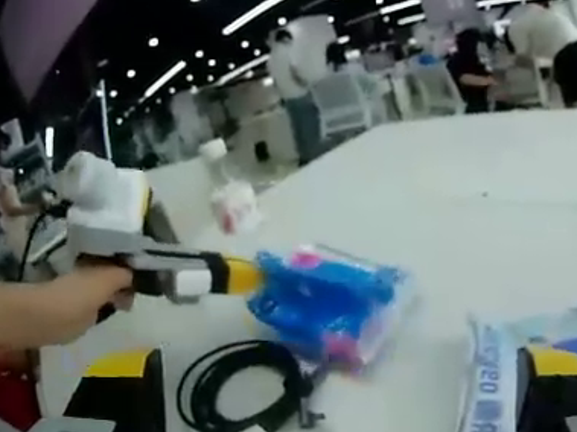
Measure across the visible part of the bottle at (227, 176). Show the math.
Actual size ≈ 11.6 cm
Opposite edges: (219, 139), (240, 231)
Size in pixels = √((240 - 219)² + (231 - 139)²) = 94 px
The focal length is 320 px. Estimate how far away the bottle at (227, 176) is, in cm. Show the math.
Depth = focal length × actual size / size in pixels = 320 × 11.6 / 94 = 39.5 cm
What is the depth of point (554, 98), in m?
2.127
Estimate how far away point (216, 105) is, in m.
4.839
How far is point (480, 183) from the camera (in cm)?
46.4
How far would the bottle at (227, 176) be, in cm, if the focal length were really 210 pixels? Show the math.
Depth = focal length × actual size / size in pixels = 210 × 11.6 / 94 = 25.9 cm
